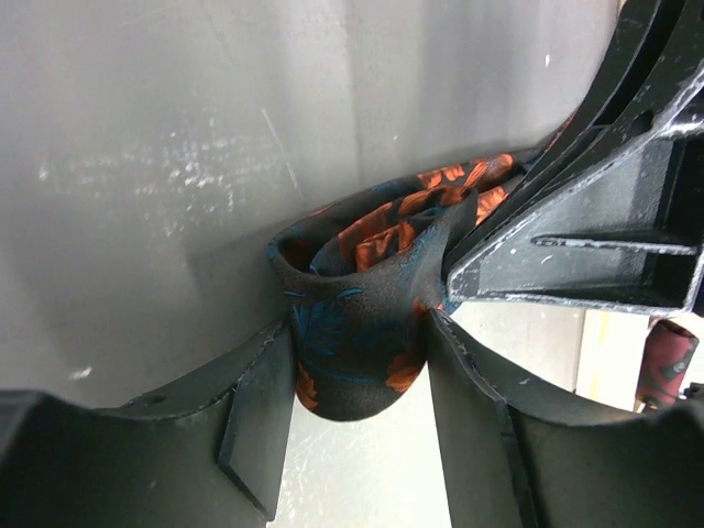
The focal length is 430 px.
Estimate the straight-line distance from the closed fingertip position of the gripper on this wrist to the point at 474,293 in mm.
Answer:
44

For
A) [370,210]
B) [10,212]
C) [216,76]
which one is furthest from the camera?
[370,210]

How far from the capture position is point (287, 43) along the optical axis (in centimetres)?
13.1

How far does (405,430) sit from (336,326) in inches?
4.72

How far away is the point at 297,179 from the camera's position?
0.14 meters

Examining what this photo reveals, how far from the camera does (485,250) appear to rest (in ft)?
0.49

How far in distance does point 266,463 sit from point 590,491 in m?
0.08

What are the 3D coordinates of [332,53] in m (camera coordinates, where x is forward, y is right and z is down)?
(0.144, -0.008, -0.071)

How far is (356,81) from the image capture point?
153 mm

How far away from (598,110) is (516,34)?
10.1 cm

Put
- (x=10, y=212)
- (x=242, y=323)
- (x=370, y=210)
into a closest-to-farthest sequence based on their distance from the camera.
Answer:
(x=10, y=212) < (x=242, y=323) < (x=370, y=210)

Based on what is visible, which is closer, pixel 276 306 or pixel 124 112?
pixel 124 112

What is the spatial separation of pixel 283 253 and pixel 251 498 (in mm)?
70

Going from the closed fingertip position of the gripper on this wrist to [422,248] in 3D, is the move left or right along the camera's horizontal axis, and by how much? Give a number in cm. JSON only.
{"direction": "right", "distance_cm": 2.0}

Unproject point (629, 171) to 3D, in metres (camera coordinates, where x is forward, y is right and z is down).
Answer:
(0.139, 0.089, -0.031)

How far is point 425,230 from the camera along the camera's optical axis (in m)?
0.14

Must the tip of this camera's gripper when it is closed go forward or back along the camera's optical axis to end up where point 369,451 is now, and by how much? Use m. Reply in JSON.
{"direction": "forward", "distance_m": 0.051}

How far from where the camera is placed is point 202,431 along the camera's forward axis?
0.210 feet

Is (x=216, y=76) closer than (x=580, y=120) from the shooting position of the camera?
Yes

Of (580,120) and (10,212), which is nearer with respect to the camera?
(10,212)

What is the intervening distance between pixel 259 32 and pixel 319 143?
3.8 cm

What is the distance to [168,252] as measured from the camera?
117 millimetres

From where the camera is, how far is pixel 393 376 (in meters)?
0.13

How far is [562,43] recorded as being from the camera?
0.869 feet

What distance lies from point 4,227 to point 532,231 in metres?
0.15

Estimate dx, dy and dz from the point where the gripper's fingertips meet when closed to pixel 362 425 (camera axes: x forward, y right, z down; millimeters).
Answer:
(44, 1, 53)

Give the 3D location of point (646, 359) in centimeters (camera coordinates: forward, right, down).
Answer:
(40.6, 27.6, 9.0)
